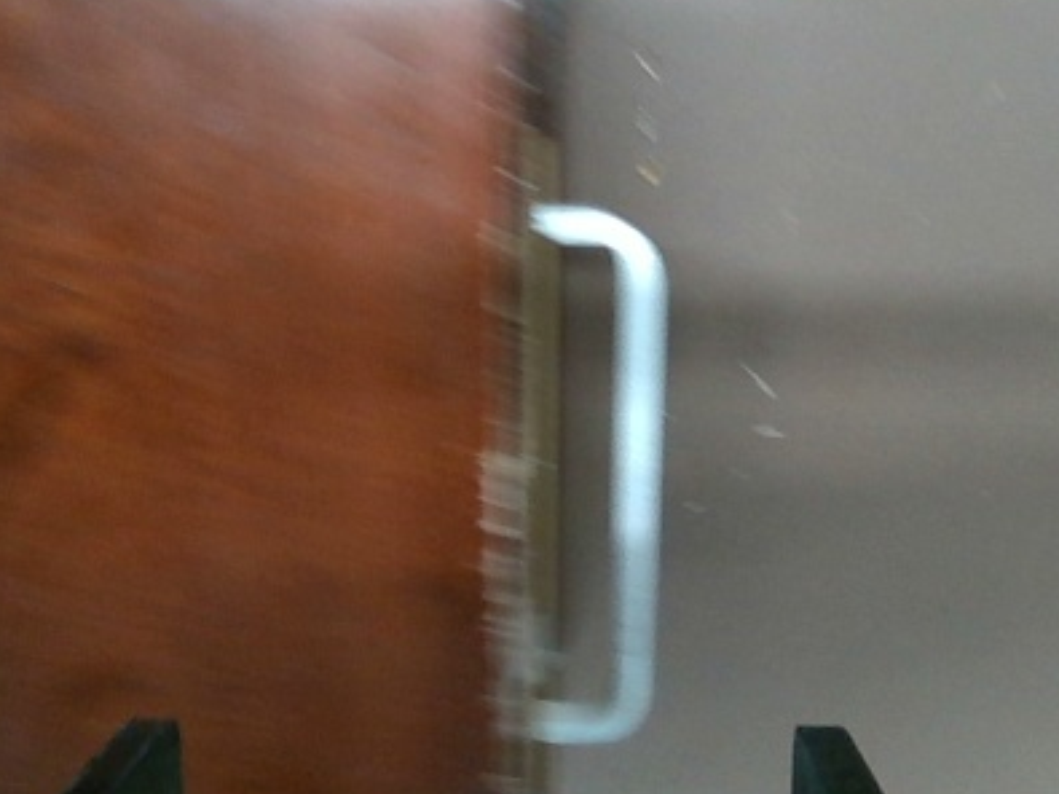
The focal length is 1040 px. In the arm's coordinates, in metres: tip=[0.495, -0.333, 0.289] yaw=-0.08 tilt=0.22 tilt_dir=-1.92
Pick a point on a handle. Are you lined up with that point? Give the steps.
Handle: pixel (593, 232)
Where the gripper would land: (532, 501)
Offset right in the image ≈ 0.014 m
Offset up in the image ≈ 0.055 m
Image right, in the arm's axes = (cos(yaw), sin(yaw)) = (cos(-0.08), sin(-0.08)) = (0.997, -0.080)
Image up, in the arm's axes = (-sin(yaw), cos(yaw)) = (0.080, 0.997)
Move = offset right × image right + offset up × image up = 0.014 × (0.997, -0.080) + 0.055 × (0.080, 0.997) = (0.018, 0.054) m
Goal = tip + move = (0.495, -0.333) + (0.018, 0.054) = (0.513, -0.279) m
Length of the move = √(0.018² + 0.054²) = 0.057 m
Lined up (within 0.02 m)? 0.057 ≥ 0.02, so no
